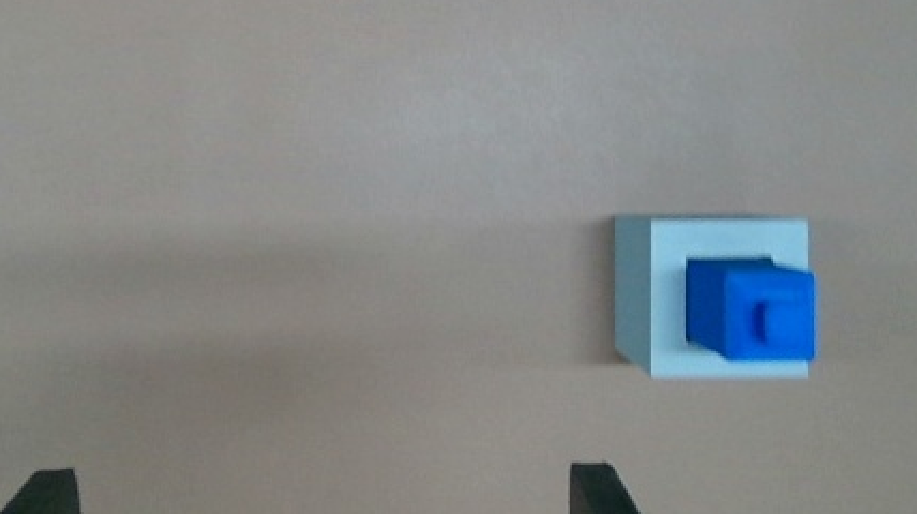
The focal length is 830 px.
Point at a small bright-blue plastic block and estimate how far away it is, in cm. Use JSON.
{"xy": [748, 305], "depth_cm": 41.8}
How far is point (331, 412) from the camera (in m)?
0.551
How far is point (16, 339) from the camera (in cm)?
55.3
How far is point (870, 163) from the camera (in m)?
0.549
